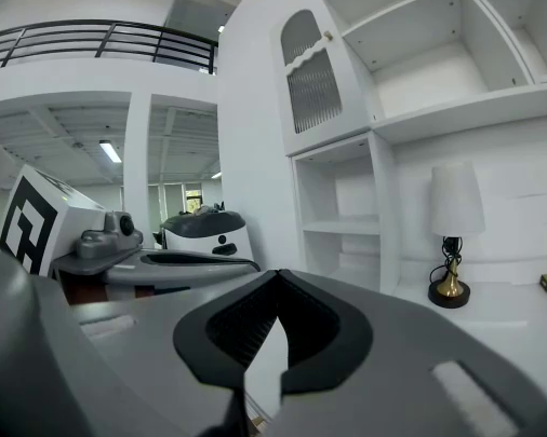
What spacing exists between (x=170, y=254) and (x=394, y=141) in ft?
2.03

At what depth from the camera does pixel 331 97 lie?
358mm

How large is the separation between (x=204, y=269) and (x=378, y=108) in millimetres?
610

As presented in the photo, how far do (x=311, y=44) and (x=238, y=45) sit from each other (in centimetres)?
148.3

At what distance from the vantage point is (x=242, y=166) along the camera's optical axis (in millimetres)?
1293

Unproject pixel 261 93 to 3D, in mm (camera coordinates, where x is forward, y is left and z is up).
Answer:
(949, 98, 884)

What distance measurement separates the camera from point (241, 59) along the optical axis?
1.08 metres

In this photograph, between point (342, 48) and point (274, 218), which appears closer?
point (342, 48)

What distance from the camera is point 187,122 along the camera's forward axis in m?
2.20

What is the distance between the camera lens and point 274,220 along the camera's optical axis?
1.07m

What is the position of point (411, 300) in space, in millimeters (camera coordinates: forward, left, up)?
(380, -401, -261)

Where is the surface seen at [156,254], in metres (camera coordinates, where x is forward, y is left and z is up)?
(0.126, 0.101, -0.033)

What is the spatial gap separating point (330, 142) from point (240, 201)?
43.41 inches

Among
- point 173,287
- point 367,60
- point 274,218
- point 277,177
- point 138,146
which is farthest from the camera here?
point 138,146

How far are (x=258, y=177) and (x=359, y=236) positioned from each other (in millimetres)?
773

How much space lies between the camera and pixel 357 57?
1.065ft

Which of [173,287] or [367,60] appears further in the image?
[367,60]

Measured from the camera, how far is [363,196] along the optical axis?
1.956 feet

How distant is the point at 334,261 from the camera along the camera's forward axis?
0.69 metres

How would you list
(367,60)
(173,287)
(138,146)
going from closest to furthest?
1. (173,287)
2. (367,60)
3. (138,146)

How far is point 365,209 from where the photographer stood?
600 mm

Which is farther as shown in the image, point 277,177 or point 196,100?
point 196,100

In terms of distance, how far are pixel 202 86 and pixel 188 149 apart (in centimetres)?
218.4
